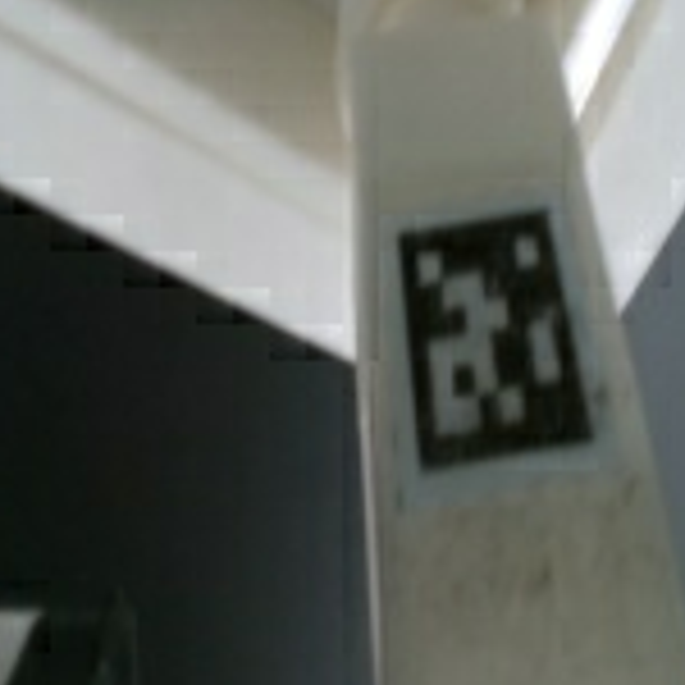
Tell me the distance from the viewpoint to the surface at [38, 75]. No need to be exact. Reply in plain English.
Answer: Around 127 millimeters.
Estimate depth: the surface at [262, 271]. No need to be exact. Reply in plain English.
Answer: Around 145 millimeters.
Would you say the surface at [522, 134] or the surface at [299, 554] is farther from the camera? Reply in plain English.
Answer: The surface at [299, 554] is deeper.
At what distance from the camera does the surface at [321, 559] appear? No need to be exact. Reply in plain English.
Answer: The camera is 249 millimeters from the surface at [321, 559].
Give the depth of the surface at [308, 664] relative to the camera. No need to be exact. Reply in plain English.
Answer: 284 millimeters, roughly.
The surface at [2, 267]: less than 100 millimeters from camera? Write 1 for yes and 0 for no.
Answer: 0
